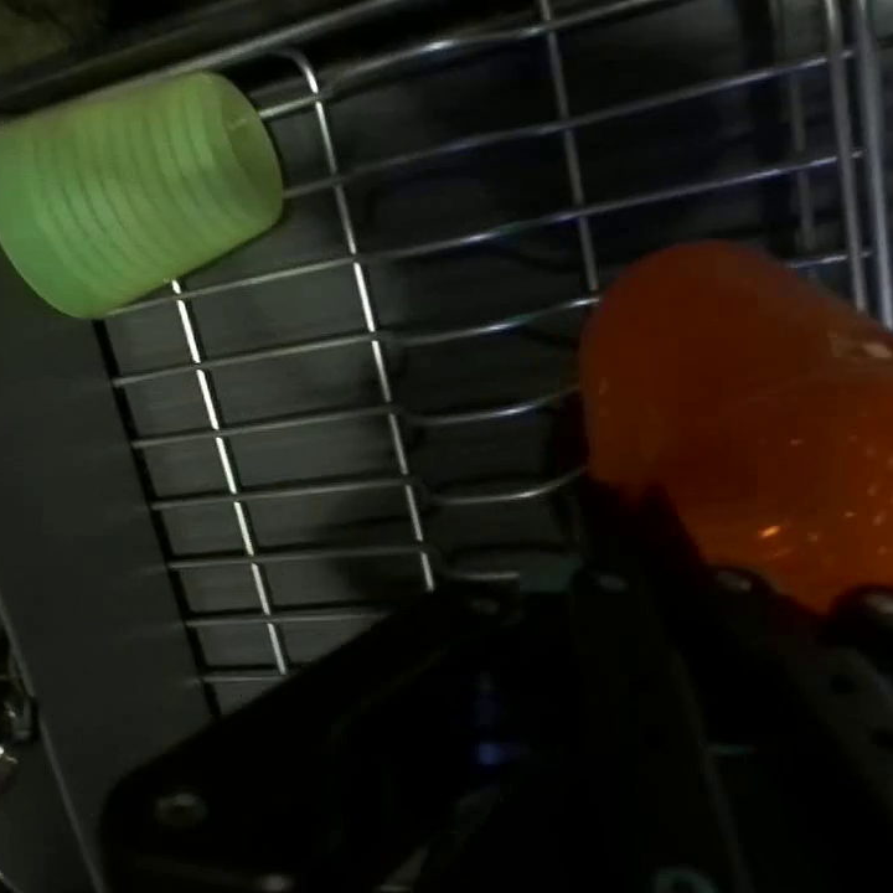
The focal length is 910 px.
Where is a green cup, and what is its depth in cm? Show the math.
Location: (129, 194)
Endpoints: (1, 245), (262, 121)
Size in pixels = √((262 − 1)² + (245 − 121)²) = 289 px
Actual size ≈ 10.1 cm
Distance from the camera = focal length × actual size / size in pixels = 910 × 10.1 / 289 = 31.8 cm
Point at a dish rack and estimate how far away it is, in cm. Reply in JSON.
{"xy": [392, 336], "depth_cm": 36.7}
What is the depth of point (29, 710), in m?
0.35
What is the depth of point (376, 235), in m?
0.36
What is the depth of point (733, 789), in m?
0.09
